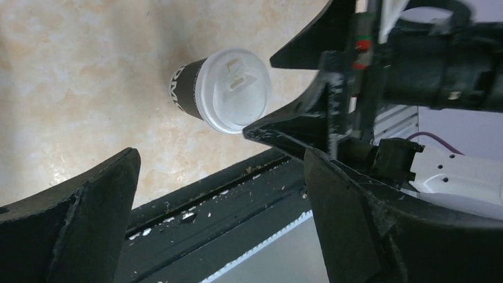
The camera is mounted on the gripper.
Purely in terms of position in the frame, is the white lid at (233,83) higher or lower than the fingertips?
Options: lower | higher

higher

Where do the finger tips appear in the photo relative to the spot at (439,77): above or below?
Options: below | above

below

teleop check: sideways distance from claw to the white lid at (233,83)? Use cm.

right 1.2cm

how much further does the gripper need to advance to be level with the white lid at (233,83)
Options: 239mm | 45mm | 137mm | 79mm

137mm

